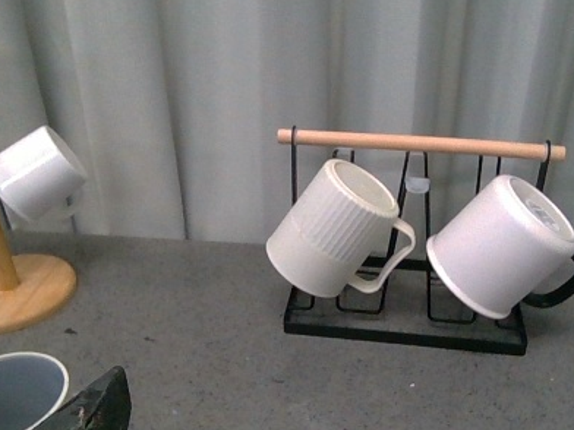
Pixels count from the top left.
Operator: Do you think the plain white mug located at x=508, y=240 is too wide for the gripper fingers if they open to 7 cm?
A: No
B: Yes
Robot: B
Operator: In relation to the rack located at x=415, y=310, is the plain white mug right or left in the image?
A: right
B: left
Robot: A
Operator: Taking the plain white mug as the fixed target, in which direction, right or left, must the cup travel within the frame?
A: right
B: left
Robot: A
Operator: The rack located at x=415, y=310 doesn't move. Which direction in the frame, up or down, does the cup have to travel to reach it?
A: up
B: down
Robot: B
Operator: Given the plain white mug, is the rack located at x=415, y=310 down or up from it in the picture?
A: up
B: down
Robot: B
